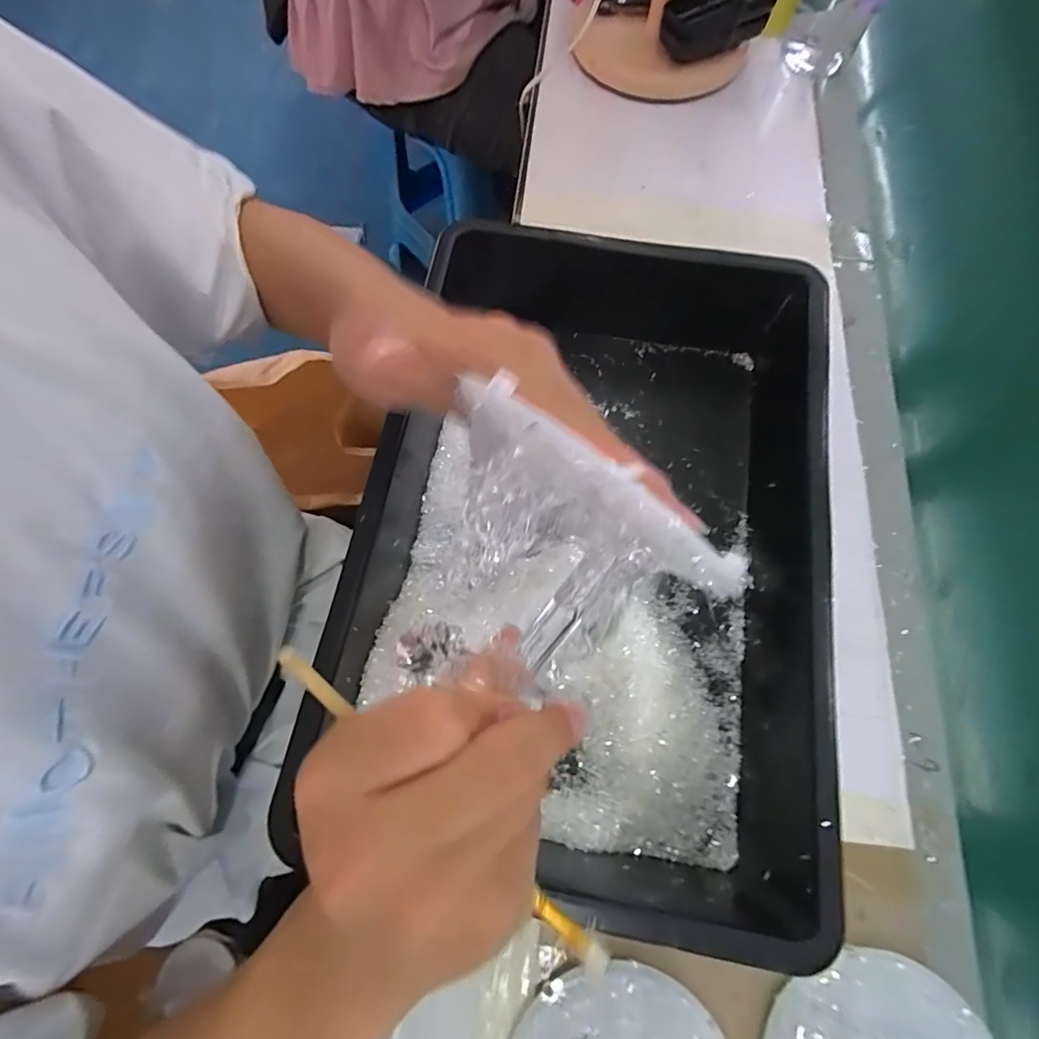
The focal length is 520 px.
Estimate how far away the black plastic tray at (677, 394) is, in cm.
33.4
